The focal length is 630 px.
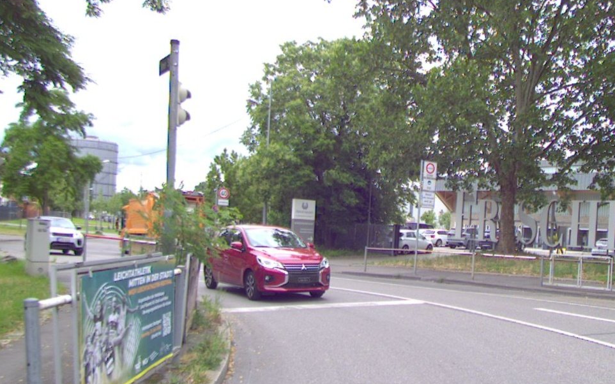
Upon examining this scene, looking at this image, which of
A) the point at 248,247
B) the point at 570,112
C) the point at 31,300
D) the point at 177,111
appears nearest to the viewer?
the point at 31,300

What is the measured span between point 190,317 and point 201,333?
0.38 metres

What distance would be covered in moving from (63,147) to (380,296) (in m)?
51.8

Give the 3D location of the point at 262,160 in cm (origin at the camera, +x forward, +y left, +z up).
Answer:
(3582, 243, 166)

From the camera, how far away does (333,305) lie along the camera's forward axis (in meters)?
11.5

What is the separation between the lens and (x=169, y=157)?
8013 mm

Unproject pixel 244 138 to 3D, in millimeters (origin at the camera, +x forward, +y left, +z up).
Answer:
(41512, 3967, 3290)

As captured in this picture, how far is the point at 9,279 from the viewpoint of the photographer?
11213mm

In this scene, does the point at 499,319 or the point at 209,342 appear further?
the point at 499,319

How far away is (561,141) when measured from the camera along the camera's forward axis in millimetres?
25527

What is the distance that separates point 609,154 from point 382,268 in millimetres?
11359

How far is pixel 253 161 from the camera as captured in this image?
35.7m

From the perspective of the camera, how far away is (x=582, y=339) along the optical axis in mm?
8297

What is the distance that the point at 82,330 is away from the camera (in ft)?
13.1

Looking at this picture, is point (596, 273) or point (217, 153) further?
point (217, 153)

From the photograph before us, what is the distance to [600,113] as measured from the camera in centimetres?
2723

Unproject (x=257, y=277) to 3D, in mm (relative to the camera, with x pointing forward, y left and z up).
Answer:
(12347, 955, -1595)

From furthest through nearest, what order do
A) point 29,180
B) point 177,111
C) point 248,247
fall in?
point 29,180 > point 248,247 > point 177,111

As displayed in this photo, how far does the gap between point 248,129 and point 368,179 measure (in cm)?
845

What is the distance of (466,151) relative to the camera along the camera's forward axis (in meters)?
23.6

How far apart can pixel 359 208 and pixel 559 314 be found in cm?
3428

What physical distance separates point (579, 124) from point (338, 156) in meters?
16.1

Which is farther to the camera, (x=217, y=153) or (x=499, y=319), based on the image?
(x=217, y=153)
